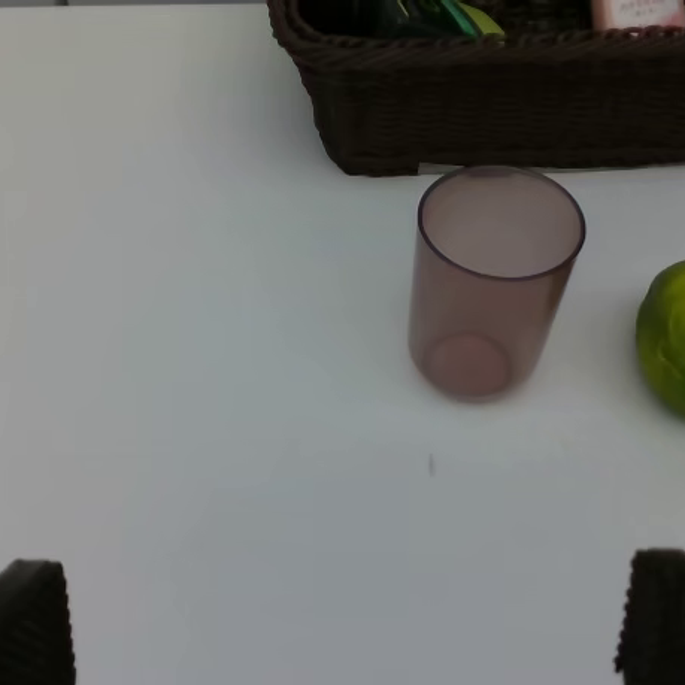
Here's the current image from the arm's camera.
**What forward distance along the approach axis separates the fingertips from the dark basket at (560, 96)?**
Projected onto the approach axis, the distance from the fingertips to the dark basket at (560, 96) comes to 39.2 centimeters.

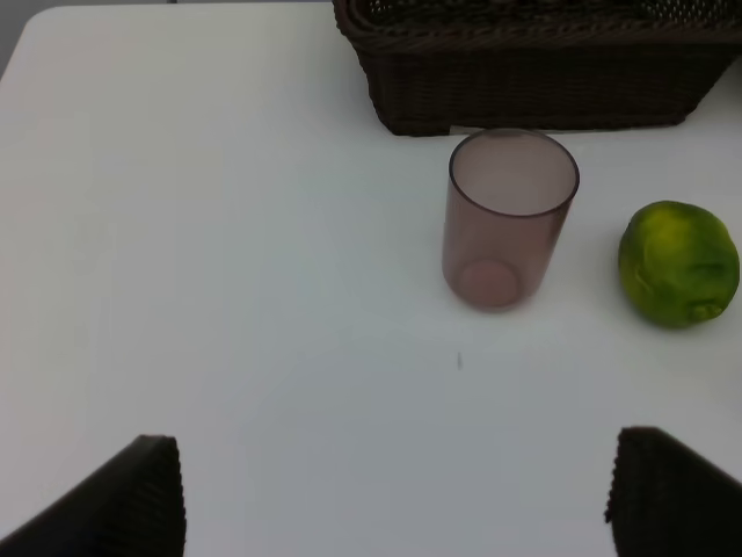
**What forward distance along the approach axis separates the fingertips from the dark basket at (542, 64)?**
Projected onto the approach axis, the distance from the fingertips to the dark basket at (542, 64) comes to 38.4 centimeters.

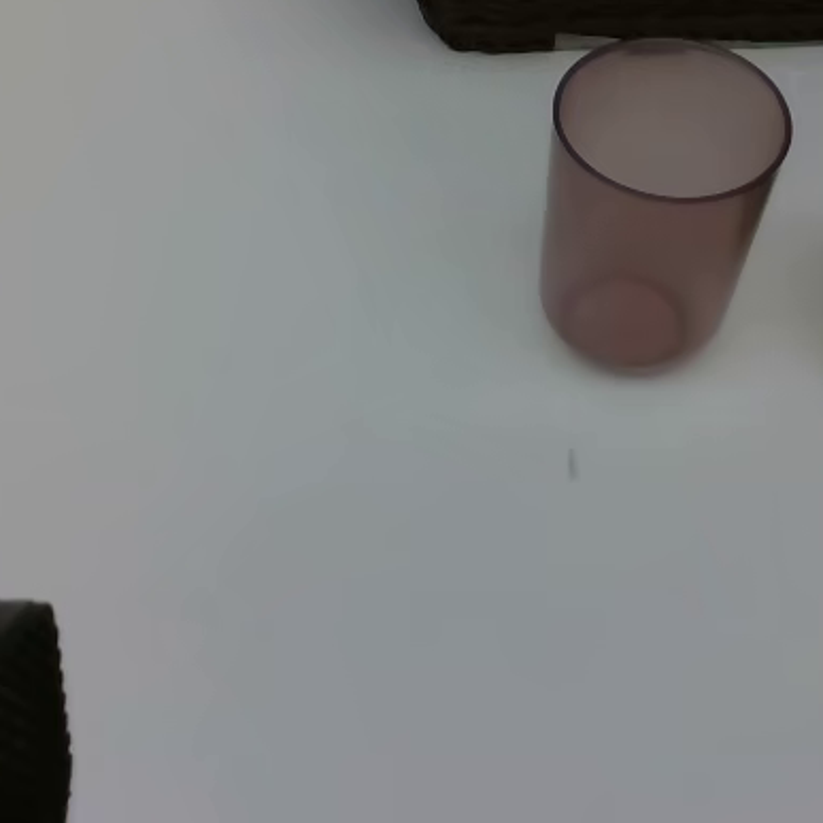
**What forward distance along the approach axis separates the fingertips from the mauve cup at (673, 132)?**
Projected onto the approach axis, the distance from the fingertips to the mauve cup at (673, 132) comes to 28.3 centimeters.

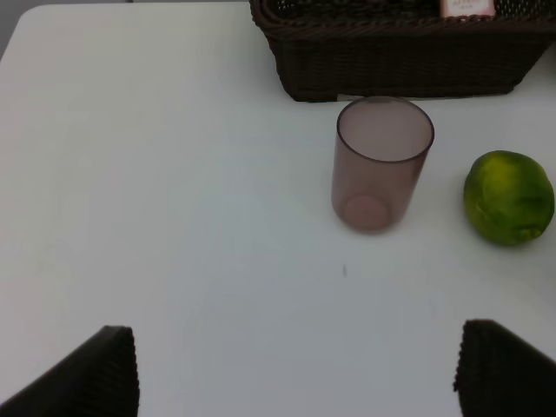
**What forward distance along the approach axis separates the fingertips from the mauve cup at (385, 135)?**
Projected onto the approach axis, the distance from the fingertips to the mauve cup at (385, 135) comes to 28.2 centimeters.

